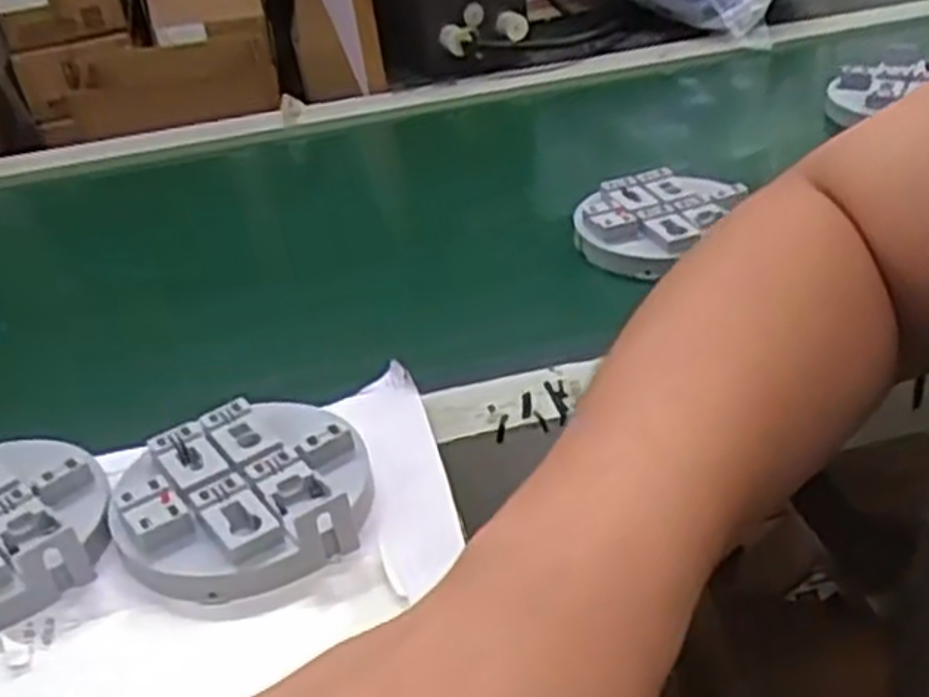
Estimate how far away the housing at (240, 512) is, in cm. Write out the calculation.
Opposite edges: (108, 500), (373, 500)
Physical size ~ 10.5 cm
Apparent size = 373 - 108 = 265 px
Focal length ~ 1010 px
Depth = focal length * physical size / apparent size = 1010 * 10.5 / 265 = 40.0 cm
